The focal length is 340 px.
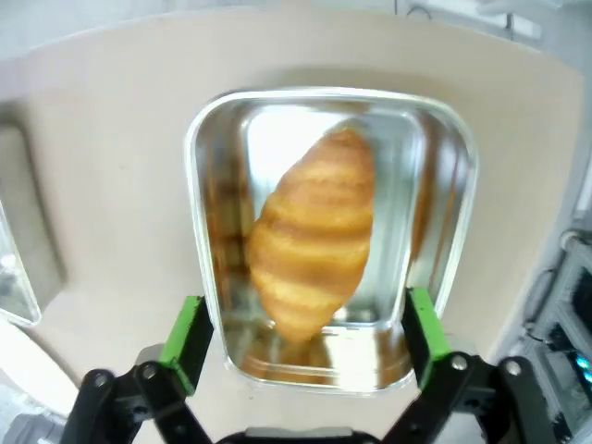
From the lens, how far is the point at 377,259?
0.201 meters

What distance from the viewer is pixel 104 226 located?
0.223m

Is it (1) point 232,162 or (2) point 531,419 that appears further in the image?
(1) point 232,162

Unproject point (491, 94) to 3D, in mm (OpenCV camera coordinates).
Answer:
(108, -74, 149)

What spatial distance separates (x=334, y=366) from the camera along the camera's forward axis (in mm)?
207

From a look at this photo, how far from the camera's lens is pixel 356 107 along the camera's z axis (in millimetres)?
164

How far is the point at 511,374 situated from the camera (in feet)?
0.254

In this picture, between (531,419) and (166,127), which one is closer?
(531,419)

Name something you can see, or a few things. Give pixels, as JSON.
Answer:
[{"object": "golden-brown croissant", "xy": [314, 234]}]

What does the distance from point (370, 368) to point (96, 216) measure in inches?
8.62

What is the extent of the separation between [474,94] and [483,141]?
0.027 metres

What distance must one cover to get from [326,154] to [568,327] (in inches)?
50.47

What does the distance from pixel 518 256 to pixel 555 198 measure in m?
0.046

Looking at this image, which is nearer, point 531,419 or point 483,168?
point 531,419

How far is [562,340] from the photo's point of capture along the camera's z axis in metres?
0.945

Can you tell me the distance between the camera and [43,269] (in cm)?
23.1

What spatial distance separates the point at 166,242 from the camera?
0.719ft

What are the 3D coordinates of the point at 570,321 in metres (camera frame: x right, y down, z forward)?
(1.006, 0.321, 0.882)
